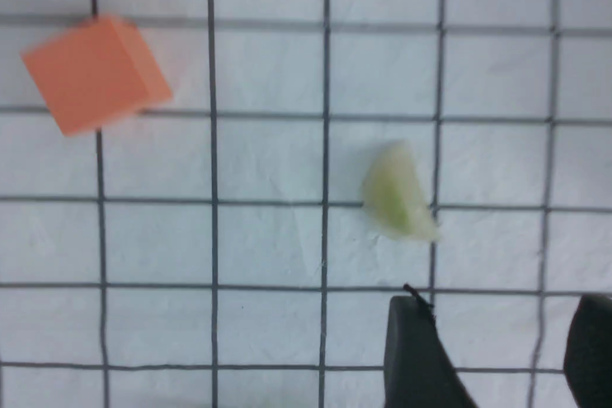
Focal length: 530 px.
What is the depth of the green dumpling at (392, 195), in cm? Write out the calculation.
True size ≈ 4.1 cm
Edge pixels: (378, 153), (408, 239)
Size in the image = √((408 − 378)² + (239 − 153)²) = 91 px
Depth = focal length × true size / size in the image = 530 × 4.1 / 91 = 23.9 cm
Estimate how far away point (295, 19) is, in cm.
22.3
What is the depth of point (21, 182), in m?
0.23
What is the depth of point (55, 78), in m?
0.19
